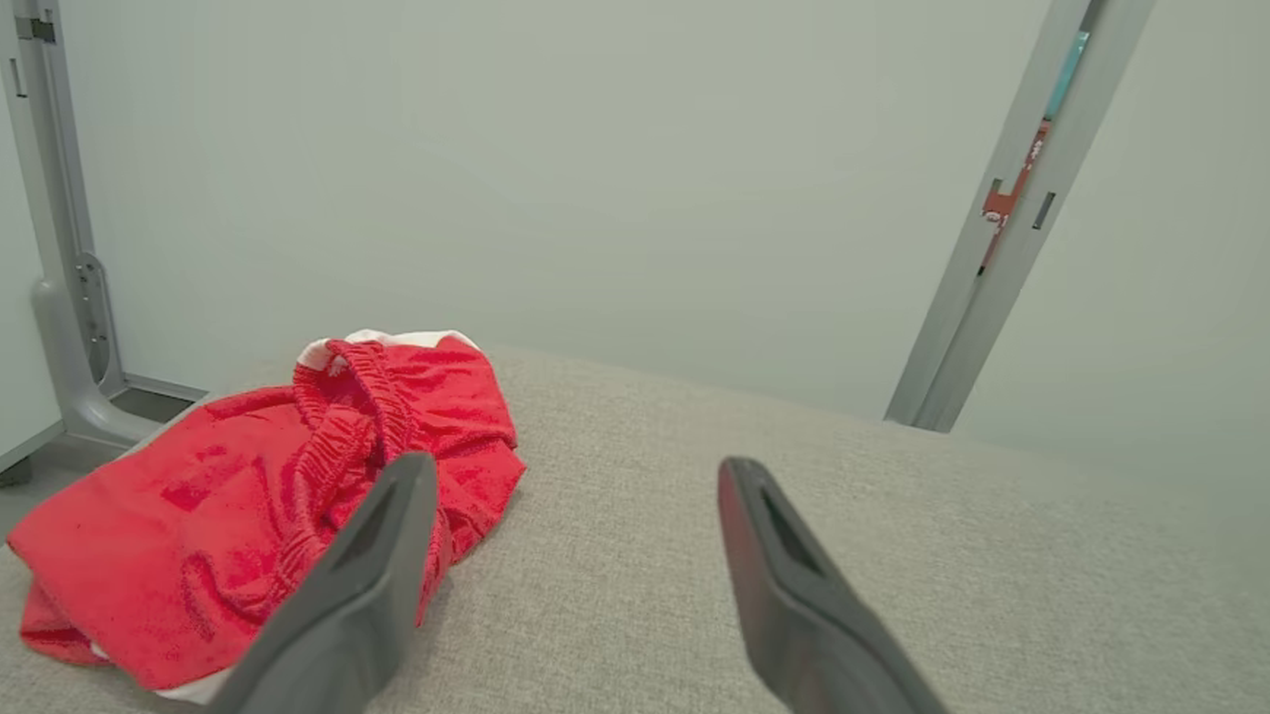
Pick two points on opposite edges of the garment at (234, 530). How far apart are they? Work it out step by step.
Real size ≈ 20.2 cm
Edges: (25, 610), (513, 426)
Size in pixels = √((513 - 25)² + (610 - 426)²) = 522 px
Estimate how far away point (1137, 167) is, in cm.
62.8
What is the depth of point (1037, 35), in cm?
59.6
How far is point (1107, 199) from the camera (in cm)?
64.5
